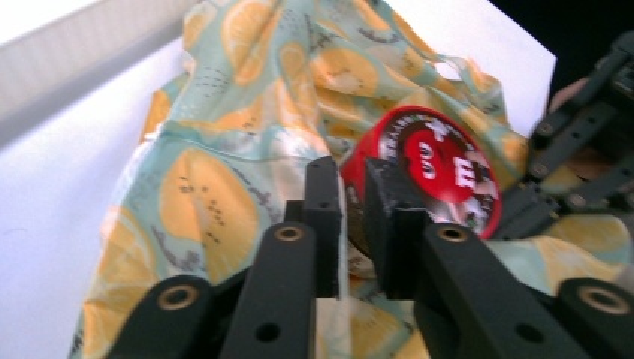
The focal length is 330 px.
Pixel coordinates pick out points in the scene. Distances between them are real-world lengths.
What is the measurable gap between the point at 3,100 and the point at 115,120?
0.136 feet

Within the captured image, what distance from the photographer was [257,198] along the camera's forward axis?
111 mm

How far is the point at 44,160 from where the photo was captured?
0.478 ft

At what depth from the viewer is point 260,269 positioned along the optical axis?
0.063 m

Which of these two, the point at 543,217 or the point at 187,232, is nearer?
the point at 187,232

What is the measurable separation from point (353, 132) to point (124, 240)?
117 mm

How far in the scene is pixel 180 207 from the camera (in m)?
0.102

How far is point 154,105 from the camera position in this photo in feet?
0.530

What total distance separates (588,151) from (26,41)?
273 millimetres

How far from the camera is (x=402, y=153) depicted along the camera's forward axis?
0.127 m

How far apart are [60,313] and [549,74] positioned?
0.484 metres

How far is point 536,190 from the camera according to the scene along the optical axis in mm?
162

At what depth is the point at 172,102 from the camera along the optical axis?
15.7 cm

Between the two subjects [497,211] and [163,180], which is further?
[497,211]

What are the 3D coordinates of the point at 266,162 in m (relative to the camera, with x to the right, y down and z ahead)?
(-0.019, -0.006, 0.120)

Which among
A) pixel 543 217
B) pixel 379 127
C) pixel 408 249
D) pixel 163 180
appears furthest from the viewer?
pixel 543 217

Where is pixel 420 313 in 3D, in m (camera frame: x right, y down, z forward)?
(0.025, 0.032, 0.078)
